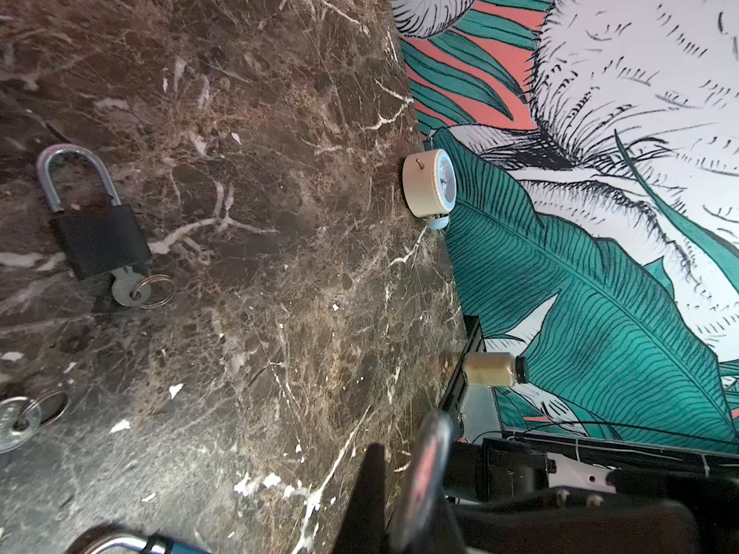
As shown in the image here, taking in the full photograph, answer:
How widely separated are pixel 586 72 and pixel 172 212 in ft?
1.825

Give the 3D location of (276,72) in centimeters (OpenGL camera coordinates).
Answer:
(-7.9, 16.4, -28.9)

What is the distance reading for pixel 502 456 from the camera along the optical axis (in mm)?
379

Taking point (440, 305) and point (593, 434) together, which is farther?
point (593, 434)

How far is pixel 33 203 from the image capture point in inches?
6.43

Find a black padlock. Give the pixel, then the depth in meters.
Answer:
[92, 234], 0.171 meters

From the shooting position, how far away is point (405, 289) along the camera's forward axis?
0.445 metres

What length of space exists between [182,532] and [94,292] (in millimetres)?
135

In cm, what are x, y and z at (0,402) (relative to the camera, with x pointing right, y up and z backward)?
(-14.6, -4.7, -14.6)

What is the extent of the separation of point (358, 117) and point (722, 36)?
0.467 metres

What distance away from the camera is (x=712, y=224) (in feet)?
1.466

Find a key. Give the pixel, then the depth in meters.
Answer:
(128, 288), 0.184 meters

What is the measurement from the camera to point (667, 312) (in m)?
0.517

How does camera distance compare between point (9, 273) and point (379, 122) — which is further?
point (379, 122)

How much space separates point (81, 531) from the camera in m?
0.168

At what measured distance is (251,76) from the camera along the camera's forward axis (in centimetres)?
26.8

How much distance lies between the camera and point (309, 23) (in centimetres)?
33.2

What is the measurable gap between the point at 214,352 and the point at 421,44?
1.854 ft

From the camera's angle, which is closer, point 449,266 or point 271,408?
point 271,408
